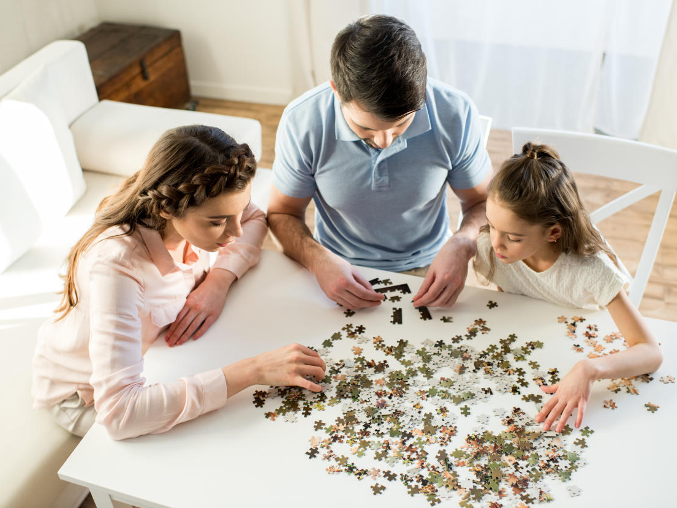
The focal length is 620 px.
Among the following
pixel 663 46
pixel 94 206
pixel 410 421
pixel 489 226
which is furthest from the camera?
pixel 663 46

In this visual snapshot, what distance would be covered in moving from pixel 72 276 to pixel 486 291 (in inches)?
40.7

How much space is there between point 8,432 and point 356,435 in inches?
42.7

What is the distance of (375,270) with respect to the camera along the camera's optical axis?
1.71 metres

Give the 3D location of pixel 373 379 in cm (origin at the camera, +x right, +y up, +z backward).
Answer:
(8, -29, -141)

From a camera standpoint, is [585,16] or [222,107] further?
[222,107]

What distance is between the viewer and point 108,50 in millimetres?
3723

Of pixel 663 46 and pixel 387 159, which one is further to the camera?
pixel 663 46

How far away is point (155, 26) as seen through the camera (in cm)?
419

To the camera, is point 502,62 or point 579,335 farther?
point 502,62

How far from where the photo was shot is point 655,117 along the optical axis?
354 centimetres

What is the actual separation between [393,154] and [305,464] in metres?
0.91

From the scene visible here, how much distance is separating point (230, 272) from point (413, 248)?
2.28 feet

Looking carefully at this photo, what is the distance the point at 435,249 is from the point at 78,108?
181 cm

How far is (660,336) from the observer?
58.6 inches

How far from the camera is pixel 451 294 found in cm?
156

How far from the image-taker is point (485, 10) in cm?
367

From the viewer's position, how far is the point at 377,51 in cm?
142

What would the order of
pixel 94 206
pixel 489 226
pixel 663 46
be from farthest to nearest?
pixel 663 46 → pixel 94 206 → pixel 489 226

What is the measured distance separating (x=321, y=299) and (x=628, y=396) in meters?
0.75

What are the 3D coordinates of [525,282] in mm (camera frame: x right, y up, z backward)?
(493, -74, -1638)

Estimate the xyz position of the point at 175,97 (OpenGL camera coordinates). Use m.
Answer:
(-1.10, 1.06, -4.21)

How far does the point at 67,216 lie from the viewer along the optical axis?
257 centimetres
